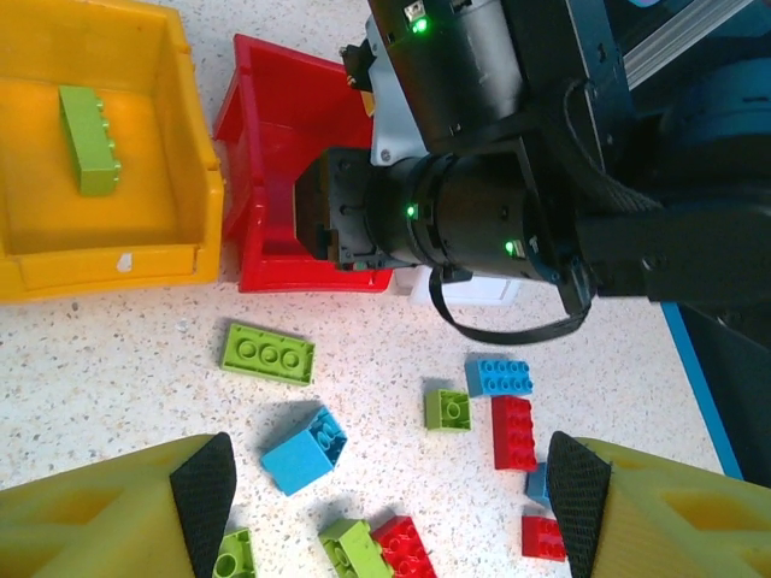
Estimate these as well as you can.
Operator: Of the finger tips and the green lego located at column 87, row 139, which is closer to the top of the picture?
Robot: The green lego located at column 87, row 139 is closer to the top edge than the finger tips.
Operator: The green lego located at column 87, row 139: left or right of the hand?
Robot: The green lego located at column 87, row 139? left.
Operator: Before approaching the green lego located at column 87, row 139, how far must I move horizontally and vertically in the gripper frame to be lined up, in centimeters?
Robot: Go 19.6 centimeters to the left and 2.3 centimeters up.
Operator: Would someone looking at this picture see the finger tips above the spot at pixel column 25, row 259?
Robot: No.
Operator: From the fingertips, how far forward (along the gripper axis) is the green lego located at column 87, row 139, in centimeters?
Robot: 23.6 centimeters or so.
